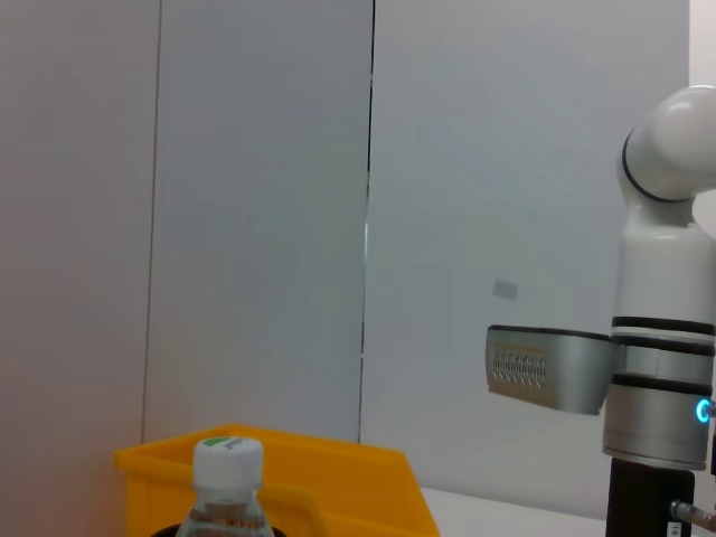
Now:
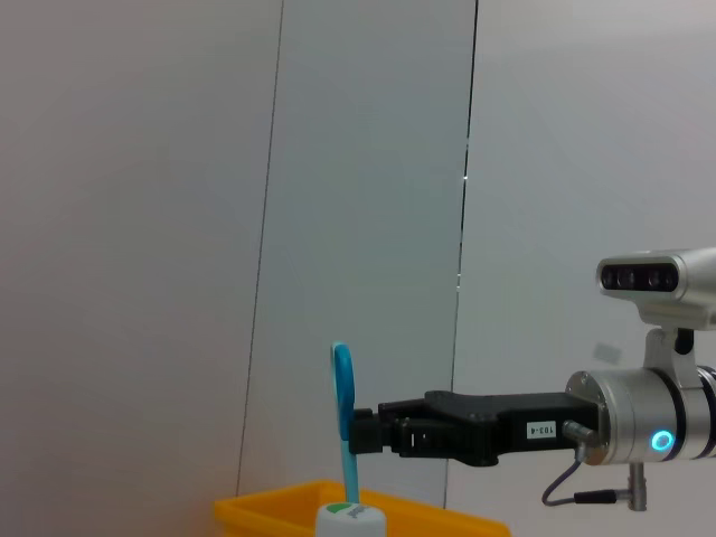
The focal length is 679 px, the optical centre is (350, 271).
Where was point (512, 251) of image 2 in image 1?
[416, 194]
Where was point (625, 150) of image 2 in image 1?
[520, 92]
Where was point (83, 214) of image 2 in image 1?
out of view
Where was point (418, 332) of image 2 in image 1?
[327, 278]
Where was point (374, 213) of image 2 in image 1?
[274, 159]
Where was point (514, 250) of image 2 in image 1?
[417, 193]
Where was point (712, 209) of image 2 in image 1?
[599, 147]
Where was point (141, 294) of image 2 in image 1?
[21, 247]
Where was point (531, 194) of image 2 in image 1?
[433, 137]
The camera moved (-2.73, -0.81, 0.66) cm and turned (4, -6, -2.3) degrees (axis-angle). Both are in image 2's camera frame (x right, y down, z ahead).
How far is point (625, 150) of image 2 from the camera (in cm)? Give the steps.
Same point in image 1: (520, 92)
Lens distortion: small
With the camera's turn undone = (520, 92) rotated by (-4, 6, 2.3) degrees = (601, 145)
Disparity in x = 601 - 625 = -24 px
Pixels from centre = 601 - 350 = 251 px
Depth = (focal length * move right - pixels from centre * move ahead) / disparity = (679 * (-2.73) - 251 * 0.66) / (-24) = (-1853.67 - 165.66) / (-24) = -2019.33 / (-24) = 84.1 cm
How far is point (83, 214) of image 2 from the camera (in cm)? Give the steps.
Same point in image 1: out of view, so can't triangulate
Depth by eye ≈ 46.3 cm
